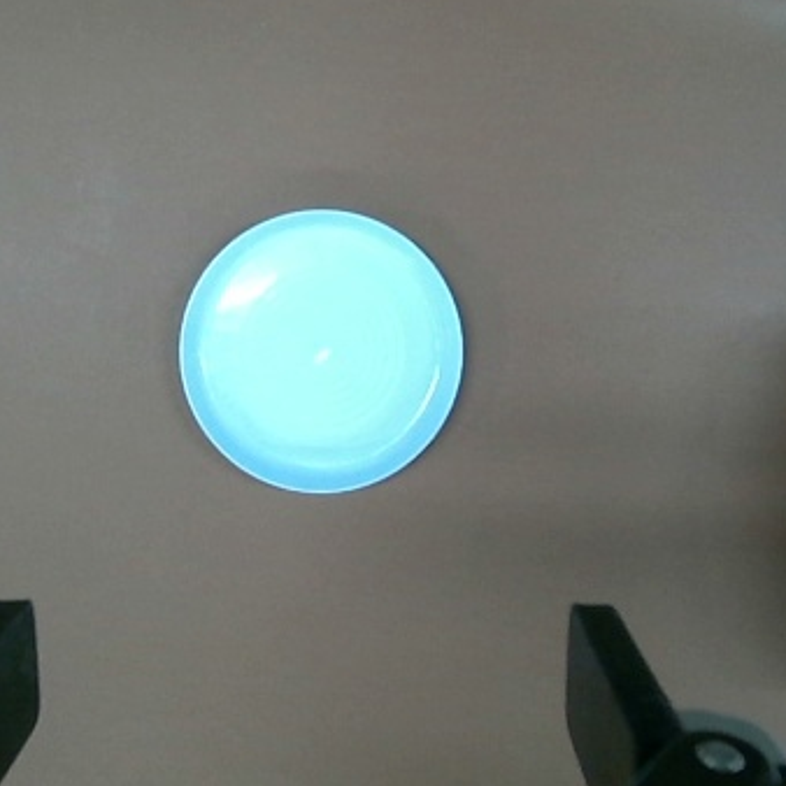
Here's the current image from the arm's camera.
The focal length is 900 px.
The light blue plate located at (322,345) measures 7.3 inches across.
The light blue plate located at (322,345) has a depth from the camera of 23.8 inches.
